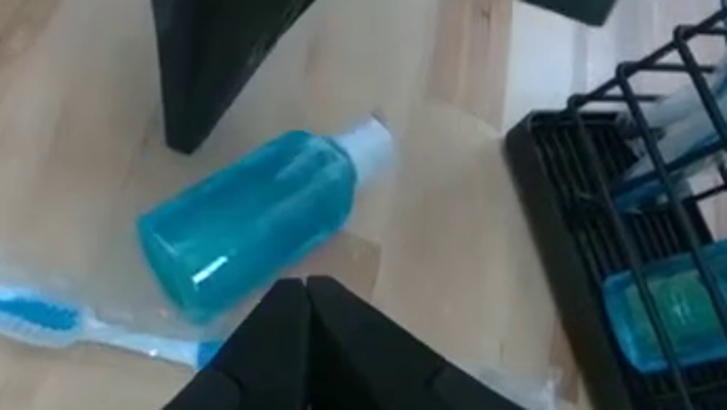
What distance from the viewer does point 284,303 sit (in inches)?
3.67

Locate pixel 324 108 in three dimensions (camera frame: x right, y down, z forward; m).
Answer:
(-0.015, -0.036, 0.254)

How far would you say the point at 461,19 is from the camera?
31.2 cm

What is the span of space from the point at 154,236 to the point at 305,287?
0.097 meters

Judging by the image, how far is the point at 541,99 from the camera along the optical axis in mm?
318

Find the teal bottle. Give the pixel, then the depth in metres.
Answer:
(255,217), 0.199 metres

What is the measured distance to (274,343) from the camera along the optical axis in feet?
0.261

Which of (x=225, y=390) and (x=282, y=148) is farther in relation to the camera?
(x=282, y=148)

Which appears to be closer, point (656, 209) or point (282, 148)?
point (282, 148)

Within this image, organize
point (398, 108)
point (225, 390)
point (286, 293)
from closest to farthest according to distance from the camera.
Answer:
point (225, 390)
point (286, 293)
point (398, 108)

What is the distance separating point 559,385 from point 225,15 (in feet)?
0.579

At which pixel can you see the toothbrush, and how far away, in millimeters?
[87, 324], 177 millimeters

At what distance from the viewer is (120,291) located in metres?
0.190

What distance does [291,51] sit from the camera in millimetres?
256

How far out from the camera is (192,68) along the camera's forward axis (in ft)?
0.628

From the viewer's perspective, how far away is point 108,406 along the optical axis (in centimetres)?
17.7

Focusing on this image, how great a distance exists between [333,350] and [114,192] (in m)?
0.139

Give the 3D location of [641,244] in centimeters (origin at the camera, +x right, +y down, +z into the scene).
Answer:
(10.6, 1.5, 28.7)

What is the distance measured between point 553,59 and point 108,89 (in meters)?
0.211

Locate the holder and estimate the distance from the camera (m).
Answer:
(707,251), 0.247 m
